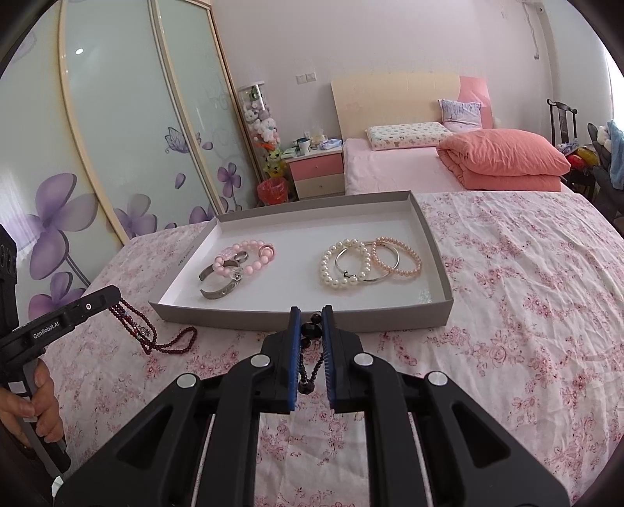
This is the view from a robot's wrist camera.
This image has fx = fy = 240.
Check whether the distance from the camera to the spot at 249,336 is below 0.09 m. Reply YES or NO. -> NO
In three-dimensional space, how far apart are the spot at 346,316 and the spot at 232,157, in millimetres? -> approx. 1969 mm
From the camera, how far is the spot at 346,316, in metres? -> approx. 0.183 m
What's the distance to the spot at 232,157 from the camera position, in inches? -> approx. 71.8 in
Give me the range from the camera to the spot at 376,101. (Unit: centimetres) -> approx. 170.1 cm
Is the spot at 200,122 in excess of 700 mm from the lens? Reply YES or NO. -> YES
